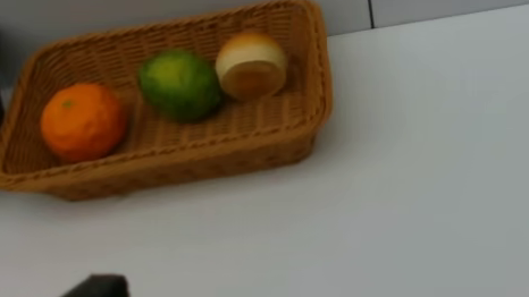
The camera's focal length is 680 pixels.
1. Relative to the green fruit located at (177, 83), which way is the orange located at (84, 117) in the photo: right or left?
left
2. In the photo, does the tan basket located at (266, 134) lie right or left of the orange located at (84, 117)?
right
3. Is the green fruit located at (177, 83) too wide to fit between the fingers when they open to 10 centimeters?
no
